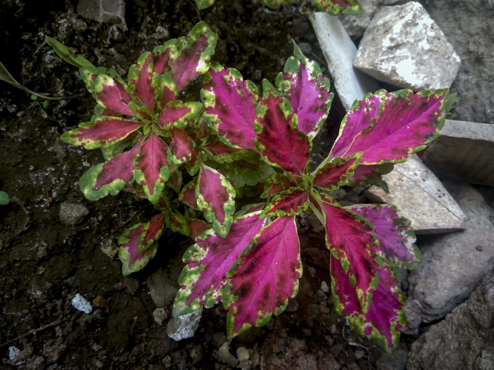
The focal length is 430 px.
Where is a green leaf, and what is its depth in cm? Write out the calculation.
Pixel: (67, 53)
Edge pixels: (44, 38), (93, 66)
Size in pixels = sqrt((93 - 44)^2 + (66 - 38)^2) = 56 px
Actual size ≈ 4.2 cm
Depth = focal length * actual size / size in pixels = 430 * 4.2 / 56 = 32.2 cm
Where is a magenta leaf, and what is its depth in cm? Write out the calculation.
Pixel: (262, 277)
Edge pixels: (231, 337), (294, 217)
Size in pixels = sqrt((294 - 231)^2 + (337 - 217)^2) = 136 px
Actual size ≈ 7.7 cm
Depth = focal length * actual size / size in pixels = 430 * 7.7 / 136 = 24.3 cm
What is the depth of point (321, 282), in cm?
32.3
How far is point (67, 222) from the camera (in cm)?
31.2
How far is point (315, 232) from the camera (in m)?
0.335
